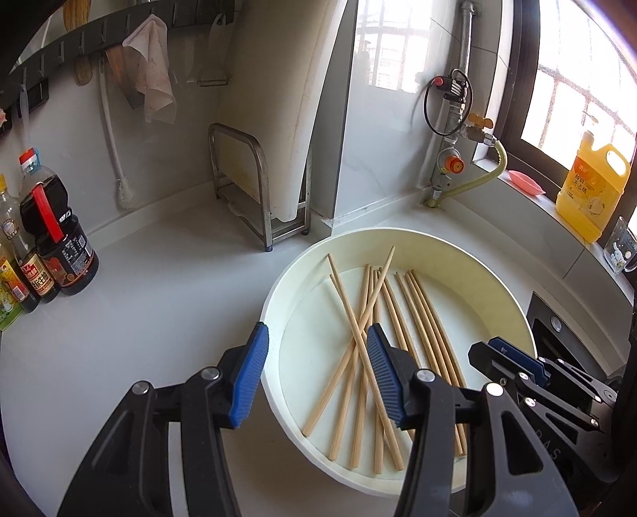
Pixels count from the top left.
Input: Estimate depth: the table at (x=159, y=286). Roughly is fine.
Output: That's 0.31 meters.
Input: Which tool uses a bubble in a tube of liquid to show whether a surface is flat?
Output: A spirit level
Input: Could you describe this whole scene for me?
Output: A gripper with blue-tipped fingers reaches over a pale kitchen counter, where a round white basin holds a number of wooden chopsticks. Bottles of sauce stand on the left, a white board rests in a metal rack at the back, and a yellow jug sits on the windowsill to the right. A second black mechanical device is partly visible at the right edge.
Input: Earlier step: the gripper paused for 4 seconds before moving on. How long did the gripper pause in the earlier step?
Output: 4 seconds
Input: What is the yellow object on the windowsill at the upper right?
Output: A plastic jug with a handle
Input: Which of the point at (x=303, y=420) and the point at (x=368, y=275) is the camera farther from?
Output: The point at (x=368, y=275) is further away.
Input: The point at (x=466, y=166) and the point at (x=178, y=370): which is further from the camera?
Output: Probably the point at (x=466, y=166).
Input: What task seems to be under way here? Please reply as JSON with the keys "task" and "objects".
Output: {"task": "handling chopsticks in a basin, perhaps to pick them up or gather them", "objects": ["wooden chopsticks", "round white basin"]}
